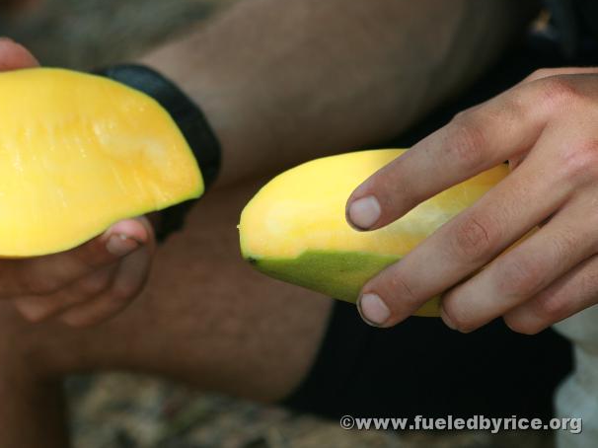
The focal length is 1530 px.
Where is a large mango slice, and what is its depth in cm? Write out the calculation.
Pixel: (324, 233)
Endpoints: (241, 239), (507, 172)
Size in the image = √((507 − 241)² + (239 − 172)²) = 274 px
Actual size ≈ 10.5 cm
Depth = focal length × actual size / size in the image = 1530 × 10.5 / 274 = 58.6 cm
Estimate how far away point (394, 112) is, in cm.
83.7
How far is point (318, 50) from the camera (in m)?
0.839
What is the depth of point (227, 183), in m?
0.792
